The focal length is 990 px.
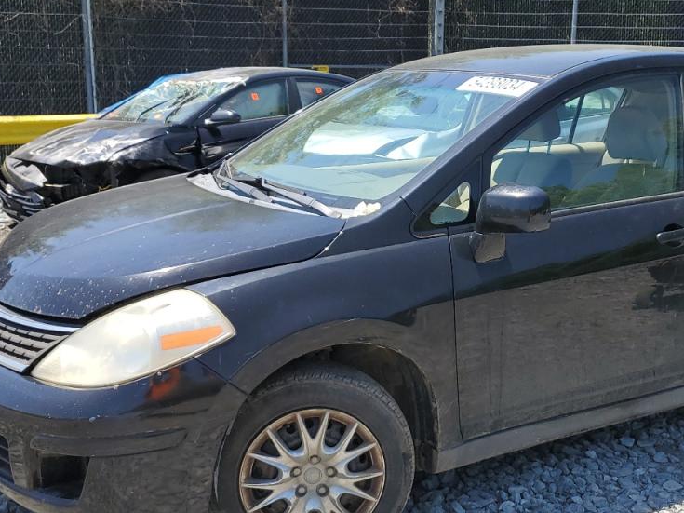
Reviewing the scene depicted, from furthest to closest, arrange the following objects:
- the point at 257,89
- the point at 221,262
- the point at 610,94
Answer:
the point at 257,89
the point at 610,94
the point at 221,262

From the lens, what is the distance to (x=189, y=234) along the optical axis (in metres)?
3.72

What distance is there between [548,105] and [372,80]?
1.19m

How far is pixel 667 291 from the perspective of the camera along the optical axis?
4188 mm

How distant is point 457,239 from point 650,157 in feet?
3.64

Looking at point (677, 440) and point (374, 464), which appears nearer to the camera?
point (374, 464)

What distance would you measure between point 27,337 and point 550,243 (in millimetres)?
1974

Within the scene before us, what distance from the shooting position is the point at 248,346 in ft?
10.9

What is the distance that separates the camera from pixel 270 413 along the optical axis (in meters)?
3.39

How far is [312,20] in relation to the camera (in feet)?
50.2

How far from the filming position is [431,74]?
4.57 metres

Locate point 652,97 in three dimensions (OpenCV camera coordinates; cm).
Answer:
(137, -70, 432)

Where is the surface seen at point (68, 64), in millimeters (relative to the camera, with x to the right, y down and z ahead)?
(-3513, -2466, 13339)

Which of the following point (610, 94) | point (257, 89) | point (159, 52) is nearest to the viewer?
point (610, 94)

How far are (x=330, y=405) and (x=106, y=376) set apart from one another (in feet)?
2.48

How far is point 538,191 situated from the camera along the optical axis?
3.63 m

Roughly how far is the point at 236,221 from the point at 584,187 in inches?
56.6

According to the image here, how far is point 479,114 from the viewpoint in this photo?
4.03 metres

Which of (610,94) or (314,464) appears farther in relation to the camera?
(610,94)

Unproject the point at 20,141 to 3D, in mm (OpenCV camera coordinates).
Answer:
(-3754, -1335, 12143)

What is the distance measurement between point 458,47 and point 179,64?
4972 millimetres

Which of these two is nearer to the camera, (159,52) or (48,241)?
(48,241)

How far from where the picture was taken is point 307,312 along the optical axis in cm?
341
